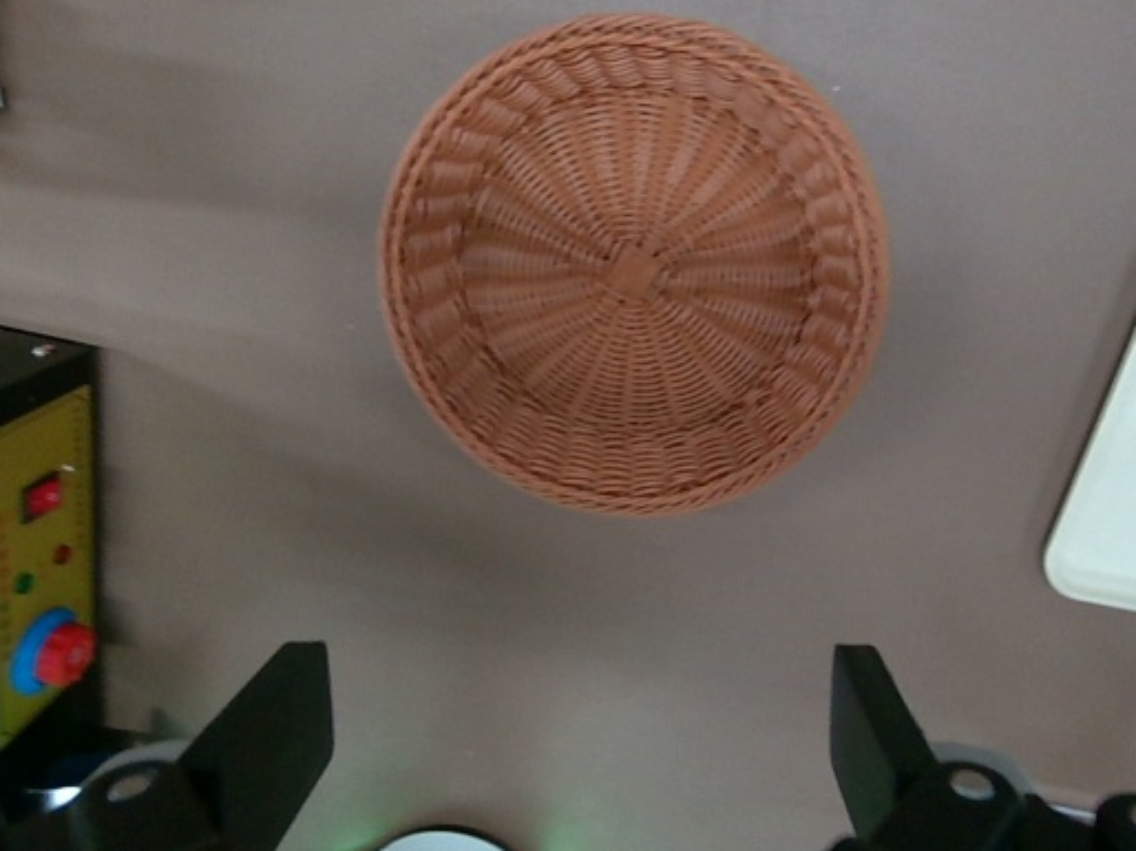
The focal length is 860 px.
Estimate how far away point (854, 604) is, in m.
0.622
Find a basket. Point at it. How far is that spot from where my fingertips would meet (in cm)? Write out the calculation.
Where the fingertips would meet: pixel (587, 657), depth ≈ 16.3 cm
Basket: pixel (633, 228), depth ≈ 52.1 cm
Ahead = object depth - fingertip depth = 52.1 - 16.3 = 35.8 cm
Right of the fingertips ≈ 0.1 cm
Down from the fingertips ≈ -14.6 cm
Distance = √(ahead² + right² + down²) = √(35.8² + 0.1² + (-14.6)²) = 38.7 cm
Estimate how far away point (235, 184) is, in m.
0.544
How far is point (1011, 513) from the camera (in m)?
0.592
